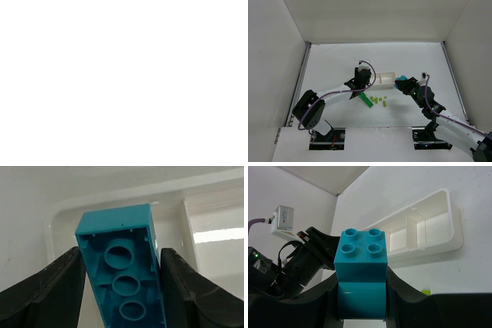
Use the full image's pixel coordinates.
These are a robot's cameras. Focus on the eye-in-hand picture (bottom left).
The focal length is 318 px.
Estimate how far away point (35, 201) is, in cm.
26.6
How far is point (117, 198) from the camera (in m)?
0.197
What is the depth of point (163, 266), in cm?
13.4
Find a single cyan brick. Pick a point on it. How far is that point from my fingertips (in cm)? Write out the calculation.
Where the fingertips would meet: pixel (126, 254), depth ≈ 14.9 cm
Single cyan brick: pixel (122, 279), depth ≈ 14.6 cm
Ahead = object depth - fingertip depth = 14.6 - 14.9 = -0.3 cm
Right of the fingertips ≈ -0.2 cm
Down from the fingertips ≈ 1.1 cm
Distance = sqrt(ahead^2 + right^2 + down^2) = sqrt((-0.3)^2 + (-0.2)^2 + 1.1^2) = 1.2 cm
